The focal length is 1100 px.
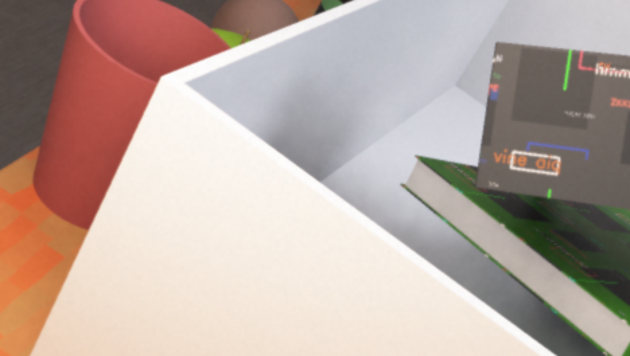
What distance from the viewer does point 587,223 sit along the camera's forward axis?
61.5 centimetres

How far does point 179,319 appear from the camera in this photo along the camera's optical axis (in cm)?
43.4

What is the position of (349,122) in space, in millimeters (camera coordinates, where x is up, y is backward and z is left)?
(35, -702, -22)

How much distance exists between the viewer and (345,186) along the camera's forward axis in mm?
753

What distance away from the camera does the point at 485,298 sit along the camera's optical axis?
72.0 centimetres

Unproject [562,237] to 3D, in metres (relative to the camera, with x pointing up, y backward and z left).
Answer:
(-0.031, -0.565, -0.129)

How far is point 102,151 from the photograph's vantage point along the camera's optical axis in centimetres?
56.0

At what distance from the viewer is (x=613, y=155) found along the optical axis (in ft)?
1.493

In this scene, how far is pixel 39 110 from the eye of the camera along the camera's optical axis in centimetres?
199.8

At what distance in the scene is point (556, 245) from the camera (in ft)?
1.795

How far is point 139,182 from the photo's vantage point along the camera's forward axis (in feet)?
1.384

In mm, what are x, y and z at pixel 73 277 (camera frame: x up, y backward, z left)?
(-40, -451, 97)
